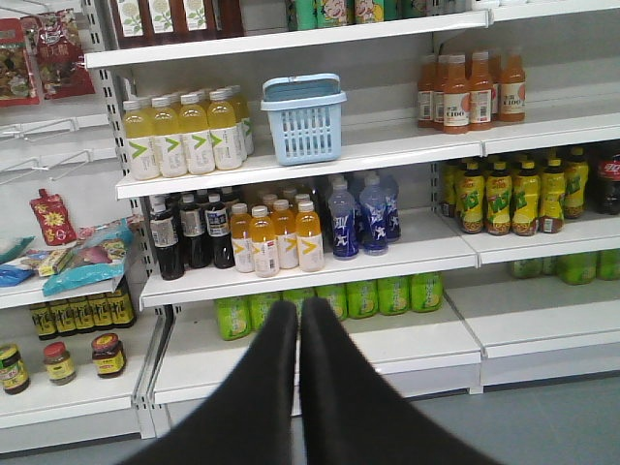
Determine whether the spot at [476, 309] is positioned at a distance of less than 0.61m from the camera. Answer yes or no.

no

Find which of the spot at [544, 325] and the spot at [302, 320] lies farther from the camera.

spot at [544, 325]

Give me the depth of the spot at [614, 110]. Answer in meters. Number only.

1.32

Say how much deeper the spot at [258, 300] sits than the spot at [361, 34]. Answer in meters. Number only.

0.35

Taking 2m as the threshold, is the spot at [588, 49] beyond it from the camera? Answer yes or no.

no

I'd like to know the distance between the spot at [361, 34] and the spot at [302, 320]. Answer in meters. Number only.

1.04

